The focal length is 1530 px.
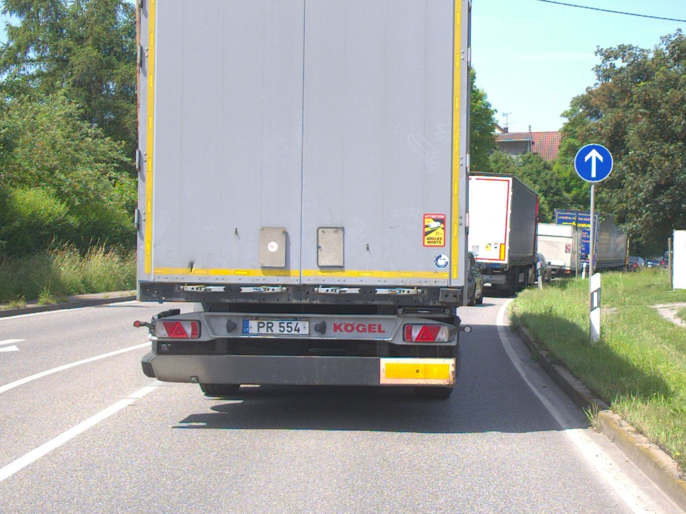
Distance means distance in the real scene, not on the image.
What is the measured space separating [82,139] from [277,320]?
2661 centimetres

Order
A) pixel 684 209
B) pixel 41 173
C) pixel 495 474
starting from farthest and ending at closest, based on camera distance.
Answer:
pixel 684 209 > pixel 41 173 > pixel 495 474

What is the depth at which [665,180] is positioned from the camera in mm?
48390

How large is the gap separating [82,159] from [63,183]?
1.08m

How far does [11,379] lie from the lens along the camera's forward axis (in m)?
16.0

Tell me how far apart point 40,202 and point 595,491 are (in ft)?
93.8

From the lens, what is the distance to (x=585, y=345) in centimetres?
1905

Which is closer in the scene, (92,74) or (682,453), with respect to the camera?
(682,453)

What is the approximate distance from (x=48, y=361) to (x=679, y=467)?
34.2 feet

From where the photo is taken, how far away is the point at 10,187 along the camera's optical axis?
3397 centimetres

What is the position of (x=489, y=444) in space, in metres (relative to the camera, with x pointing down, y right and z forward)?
(1.40, 1.10, 11.49)

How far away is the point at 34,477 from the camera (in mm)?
9607

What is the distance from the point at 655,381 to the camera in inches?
541

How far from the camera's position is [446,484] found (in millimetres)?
9540

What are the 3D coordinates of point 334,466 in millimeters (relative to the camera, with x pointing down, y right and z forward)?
(1406, -55, 10325)

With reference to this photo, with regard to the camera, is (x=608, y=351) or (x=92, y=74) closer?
(x=608, y=351)

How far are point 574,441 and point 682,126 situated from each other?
3944 cm

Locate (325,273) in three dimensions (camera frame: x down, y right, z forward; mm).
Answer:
(126, -131, 11578)

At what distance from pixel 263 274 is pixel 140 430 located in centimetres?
162

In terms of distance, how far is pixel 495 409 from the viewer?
13841 millimetres

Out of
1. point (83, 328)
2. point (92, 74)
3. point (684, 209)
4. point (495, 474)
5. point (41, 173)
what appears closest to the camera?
point (495, 474)

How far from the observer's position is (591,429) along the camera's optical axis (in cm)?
1233

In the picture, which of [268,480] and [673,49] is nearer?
[268,480]
